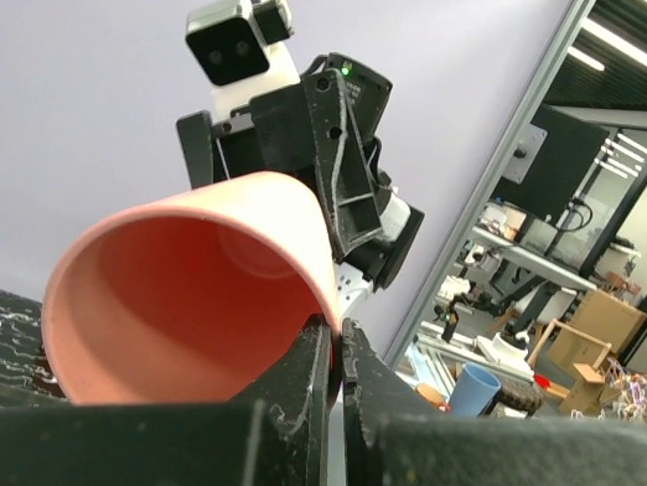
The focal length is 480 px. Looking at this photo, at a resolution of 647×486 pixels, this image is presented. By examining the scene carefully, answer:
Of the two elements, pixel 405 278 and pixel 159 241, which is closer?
pixel 159 241

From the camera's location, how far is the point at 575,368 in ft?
11.997

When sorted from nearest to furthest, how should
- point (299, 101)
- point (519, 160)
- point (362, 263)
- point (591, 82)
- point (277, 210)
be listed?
point (277, 210) → point (299, 101) → point (362, 263) → point (519, 160) → point (591, 82)

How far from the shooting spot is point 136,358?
0.162 m

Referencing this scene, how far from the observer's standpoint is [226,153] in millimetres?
323

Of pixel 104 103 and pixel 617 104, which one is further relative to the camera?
pixel 617 104

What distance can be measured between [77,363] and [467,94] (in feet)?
2.697

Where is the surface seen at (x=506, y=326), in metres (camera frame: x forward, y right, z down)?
(1.514, 0.588, 0.269)

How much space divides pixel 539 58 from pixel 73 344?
2.925ft

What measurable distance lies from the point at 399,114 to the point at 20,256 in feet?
2.338

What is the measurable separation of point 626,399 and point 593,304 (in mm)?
1047

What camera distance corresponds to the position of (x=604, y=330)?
13.476 ft

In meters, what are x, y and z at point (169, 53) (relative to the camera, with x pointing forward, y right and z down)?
(0.798, -0.247, -0.303)

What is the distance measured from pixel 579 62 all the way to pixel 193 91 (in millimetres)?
4156

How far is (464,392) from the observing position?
40.34 inches

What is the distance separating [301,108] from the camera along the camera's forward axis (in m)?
0.300

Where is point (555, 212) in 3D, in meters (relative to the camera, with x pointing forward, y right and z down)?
(0.985, 0.484, -0.063)

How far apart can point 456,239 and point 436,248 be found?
0.042m

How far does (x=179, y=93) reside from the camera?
81.5 cm

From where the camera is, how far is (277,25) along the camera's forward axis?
0.302 m

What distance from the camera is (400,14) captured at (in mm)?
798

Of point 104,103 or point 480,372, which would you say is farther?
point 480,372

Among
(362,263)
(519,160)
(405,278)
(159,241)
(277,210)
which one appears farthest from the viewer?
(519,160)
